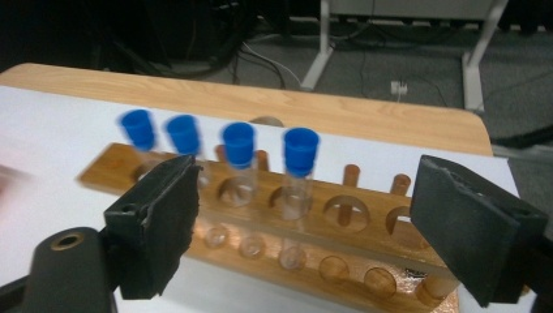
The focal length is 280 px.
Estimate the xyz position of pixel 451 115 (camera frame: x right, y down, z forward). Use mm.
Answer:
(210, -49, 337)

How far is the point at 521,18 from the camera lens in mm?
1572

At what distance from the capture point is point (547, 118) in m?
1.157

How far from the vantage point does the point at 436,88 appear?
135.3 cm

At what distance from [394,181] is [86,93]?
1.597 feet

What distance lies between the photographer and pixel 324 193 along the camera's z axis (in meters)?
0.151

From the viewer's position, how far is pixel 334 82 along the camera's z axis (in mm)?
1456

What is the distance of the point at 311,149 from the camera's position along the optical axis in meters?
0.121

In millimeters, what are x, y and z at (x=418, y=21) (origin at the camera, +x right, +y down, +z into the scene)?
(895, -849, 1774)

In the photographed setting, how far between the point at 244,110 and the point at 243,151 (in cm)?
26.2

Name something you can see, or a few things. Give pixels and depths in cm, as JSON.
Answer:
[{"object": "wooden rack", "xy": [364, 215], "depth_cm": 14.6}]

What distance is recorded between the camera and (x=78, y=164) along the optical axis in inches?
12.30

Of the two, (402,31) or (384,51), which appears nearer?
(384,51)

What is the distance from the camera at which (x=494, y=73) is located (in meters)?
1.382

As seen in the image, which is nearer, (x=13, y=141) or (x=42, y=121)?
(x=13, y=141)

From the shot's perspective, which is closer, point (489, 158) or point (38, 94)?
point (489, 158)

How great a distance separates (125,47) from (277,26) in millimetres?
836

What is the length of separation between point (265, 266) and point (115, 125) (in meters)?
0.274
